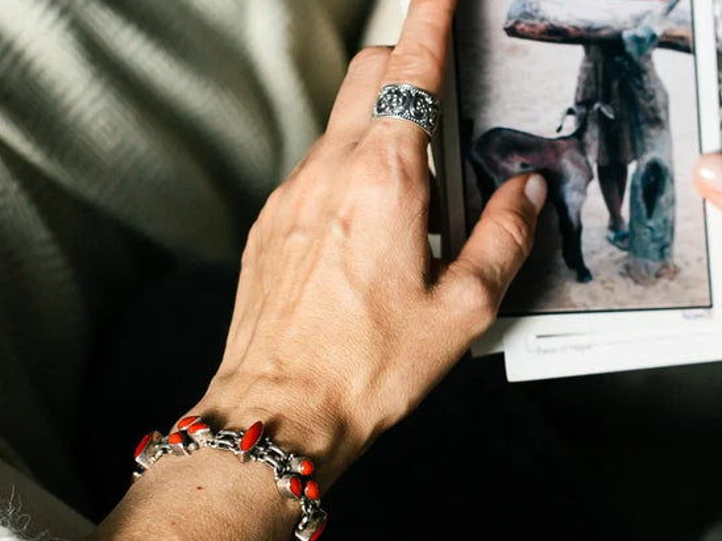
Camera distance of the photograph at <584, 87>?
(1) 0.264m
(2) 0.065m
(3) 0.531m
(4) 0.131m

3

